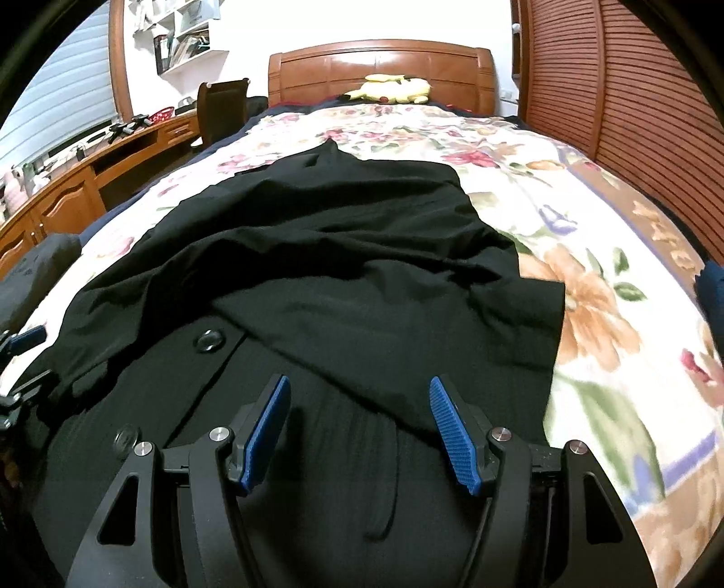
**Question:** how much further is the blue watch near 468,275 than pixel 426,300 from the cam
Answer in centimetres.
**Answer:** I can't spot any blue watch.

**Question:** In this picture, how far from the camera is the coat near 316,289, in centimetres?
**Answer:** About 19.4 cm

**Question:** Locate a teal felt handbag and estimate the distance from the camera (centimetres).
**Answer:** I can't spot any teal felt handbag.

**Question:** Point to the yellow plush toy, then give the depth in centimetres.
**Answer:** 389,88, 123.2 cm

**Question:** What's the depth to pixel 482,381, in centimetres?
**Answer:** About 12.9 cm

